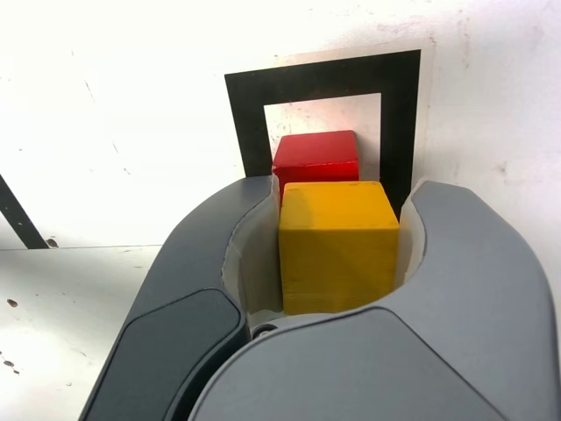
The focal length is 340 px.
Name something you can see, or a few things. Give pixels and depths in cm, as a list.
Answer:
- yellow cube (337, 246): 11.2 cm
- red cube (317, 158): 16.2 cm

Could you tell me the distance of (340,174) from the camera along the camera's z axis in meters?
0.16

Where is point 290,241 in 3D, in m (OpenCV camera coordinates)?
(0.004, 0.010, 0.113)

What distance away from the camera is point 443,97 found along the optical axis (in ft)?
0.56

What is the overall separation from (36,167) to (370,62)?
217 mm

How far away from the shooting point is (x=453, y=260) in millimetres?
71

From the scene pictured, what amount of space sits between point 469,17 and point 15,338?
0.46m

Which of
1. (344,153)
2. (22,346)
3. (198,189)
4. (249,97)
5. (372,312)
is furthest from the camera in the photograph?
(22,346)

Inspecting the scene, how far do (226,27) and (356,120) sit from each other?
80 mm

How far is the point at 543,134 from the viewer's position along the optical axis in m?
0.18

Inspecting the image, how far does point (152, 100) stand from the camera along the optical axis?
0.19 metres

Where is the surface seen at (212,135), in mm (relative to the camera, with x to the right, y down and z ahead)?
(-38, -44, 198)

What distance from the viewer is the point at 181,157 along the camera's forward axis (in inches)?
8.18

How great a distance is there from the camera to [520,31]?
15.3 cm

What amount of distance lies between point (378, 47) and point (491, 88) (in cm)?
6.0

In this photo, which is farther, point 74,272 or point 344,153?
point 74,272

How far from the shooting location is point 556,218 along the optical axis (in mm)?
202

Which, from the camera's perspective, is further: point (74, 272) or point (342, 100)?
point (74, 272)
